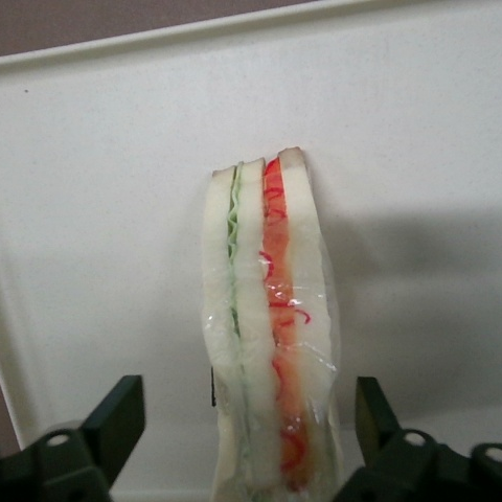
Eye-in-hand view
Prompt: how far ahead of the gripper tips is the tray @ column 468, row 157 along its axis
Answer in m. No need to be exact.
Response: 0.04m

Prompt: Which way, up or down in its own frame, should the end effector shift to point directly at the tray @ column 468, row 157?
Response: up

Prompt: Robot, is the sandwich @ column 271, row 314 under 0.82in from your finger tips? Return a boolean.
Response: false

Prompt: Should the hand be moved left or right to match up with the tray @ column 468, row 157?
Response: right

